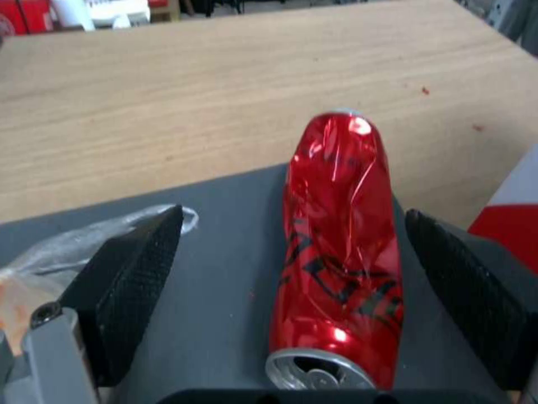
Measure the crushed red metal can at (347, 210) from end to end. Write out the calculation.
Actual size ≈ 12.1 cm
Edge pixels: (334, 351), (356, 114)
Apparent size = √((356 - 334)² + (351 - 114)²) = 238 px
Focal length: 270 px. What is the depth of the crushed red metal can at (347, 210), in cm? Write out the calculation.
Depth = focal length · actual size / apparent size = 270 · 12.1 / 238 = 13.7 cm
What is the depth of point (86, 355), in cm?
6.8
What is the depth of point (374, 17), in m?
0.409
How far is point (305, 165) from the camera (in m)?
0.177
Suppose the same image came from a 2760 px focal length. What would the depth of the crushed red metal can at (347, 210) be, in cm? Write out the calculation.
Depth = focal length · actual size / apparent size = 2760 · 12.1 / 238 = 140.3 cm
